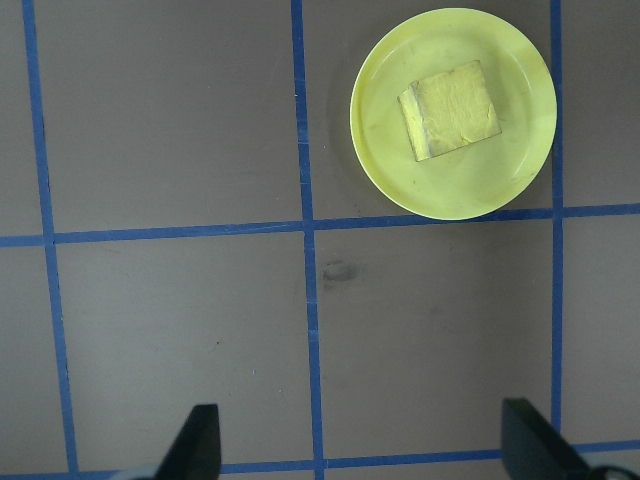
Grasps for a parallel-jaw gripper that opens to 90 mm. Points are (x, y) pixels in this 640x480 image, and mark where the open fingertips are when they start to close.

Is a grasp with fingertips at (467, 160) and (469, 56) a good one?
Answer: Yes

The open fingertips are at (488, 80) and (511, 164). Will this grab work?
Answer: No

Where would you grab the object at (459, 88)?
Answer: [[430, 70], [466, 155]]

